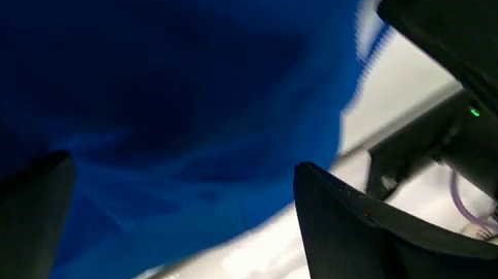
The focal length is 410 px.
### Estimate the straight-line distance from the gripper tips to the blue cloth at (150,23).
5.2 centimeters

